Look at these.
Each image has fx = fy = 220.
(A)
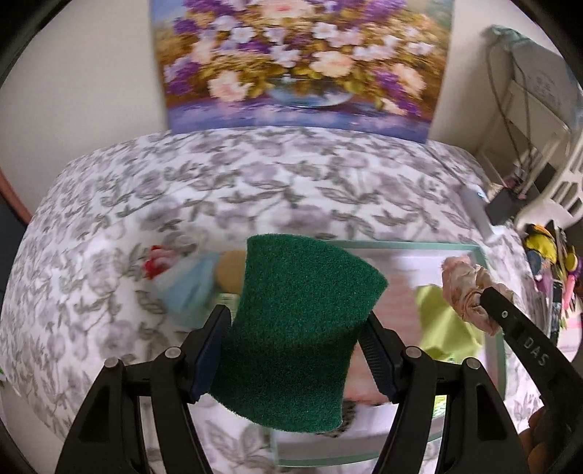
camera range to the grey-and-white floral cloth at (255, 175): 32.1 cm
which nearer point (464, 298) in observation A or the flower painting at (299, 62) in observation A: point (464, 298) in observation A
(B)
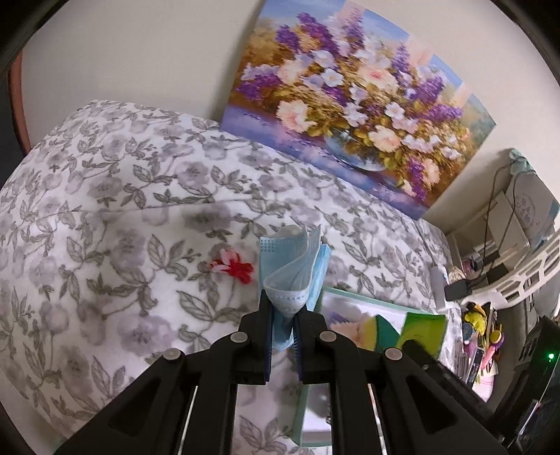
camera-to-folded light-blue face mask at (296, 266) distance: 11.2 cm
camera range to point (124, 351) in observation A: 19.7 cm
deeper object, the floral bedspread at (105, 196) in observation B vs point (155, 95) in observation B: point (155, 95) in observation B
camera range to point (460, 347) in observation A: 18.5 cm
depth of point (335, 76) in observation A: 32.3 cm
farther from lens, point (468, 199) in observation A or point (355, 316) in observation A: point (468, 199) in observation A
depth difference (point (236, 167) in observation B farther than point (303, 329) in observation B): 31.2 cm
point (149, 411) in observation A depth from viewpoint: 16.4 cm
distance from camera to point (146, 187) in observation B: 30.7 cm
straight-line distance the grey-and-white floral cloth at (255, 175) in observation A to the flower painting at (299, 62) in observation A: 24.5 cm
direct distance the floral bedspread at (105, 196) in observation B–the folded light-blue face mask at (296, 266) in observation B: 35.2 cm
